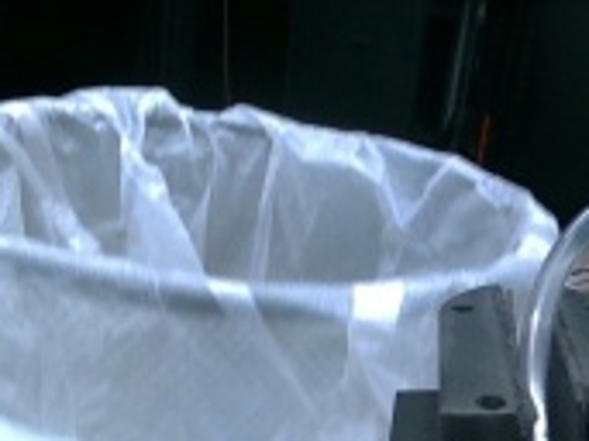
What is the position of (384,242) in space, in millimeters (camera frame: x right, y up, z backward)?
(44, -11, -368)

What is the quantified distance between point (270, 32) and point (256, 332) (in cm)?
156.3

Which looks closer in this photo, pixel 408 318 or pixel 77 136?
pixel 408 318

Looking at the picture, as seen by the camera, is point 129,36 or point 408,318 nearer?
point 408,318

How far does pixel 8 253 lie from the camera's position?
192 mm

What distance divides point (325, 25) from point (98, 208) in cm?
140.0

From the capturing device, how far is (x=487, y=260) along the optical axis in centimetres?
32.0

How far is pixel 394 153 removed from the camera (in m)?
0.367

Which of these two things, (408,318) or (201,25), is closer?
(408,318)

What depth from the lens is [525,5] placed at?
1945 millimetres

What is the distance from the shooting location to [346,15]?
1.668m

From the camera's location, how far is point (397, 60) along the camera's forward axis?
1.631 meters

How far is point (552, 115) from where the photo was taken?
1.860m

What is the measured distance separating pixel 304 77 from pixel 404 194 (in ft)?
4.659

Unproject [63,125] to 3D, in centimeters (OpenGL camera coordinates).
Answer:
(-9.6, 4.0, -36.0)

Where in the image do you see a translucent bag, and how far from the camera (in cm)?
(129,298), 18.4 cm

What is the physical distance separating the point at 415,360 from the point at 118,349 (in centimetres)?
7.0

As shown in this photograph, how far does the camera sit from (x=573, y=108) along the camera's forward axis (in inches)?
70.64
